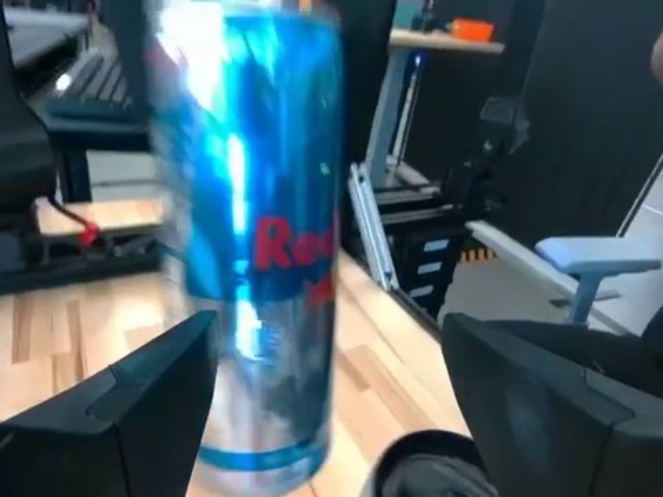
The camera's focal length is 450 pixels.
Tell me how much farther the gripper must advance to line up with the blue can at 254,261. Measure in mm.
approx. 10mm
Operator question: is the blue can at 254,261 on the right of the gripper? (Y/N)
N
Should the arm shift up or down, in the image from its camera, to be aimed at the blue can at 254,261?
up
